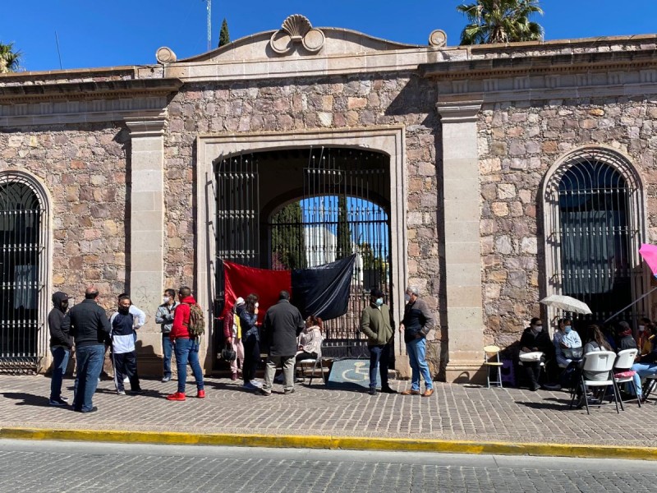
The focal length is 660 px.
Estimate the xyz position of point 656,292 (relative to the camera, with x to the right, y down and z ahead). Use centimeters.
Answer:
(542, 75, 1093)

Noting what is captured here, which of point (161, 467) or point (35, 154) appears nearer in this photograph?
point (161, 467)

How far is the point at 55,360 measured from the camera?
9414 millimetres

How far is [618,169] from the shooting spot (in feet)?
37.1

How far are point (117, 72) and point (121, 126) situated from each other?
1036 mm

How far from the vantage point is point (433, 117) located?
38.9 ft

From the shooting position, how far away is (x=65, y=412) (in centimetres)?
877

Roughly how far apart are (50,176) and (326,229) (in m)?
5.47

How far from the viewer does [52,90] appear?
41.7ft

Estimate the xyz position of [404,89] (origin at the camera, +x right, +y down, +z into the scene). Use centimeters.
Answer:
(137, -284, 1197)

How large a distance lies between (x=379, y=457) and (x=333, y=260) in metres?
5.91

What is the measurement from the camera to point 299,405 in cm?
930

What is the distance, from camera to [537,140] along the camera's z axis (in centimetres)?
1155

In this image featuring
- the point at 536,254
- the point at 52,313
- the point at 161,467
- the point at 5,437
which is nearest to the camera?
the point at 161,467

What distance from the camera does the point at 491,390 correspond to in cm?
1059

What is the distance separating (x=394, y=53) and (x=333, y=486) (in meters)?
8.49

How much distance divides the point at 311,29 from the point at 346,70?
103cm

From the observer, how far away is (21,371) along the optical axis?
1259 centimetres

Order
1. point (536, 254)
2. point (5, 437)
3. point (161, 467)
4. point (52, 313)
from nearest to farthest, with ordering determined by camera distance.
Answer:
point (161, 467) < point (5, 437) < point (52, 313) < point (536, 254)

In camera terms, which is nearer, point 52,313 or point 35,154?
point 52,313

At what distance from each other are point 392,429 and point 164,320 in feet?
16.5

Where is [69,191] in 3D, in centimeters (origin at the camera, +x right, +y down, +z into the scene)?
(-499, -105, 1273)

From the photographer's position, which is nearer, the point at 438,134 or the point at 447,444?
the point at 447,444
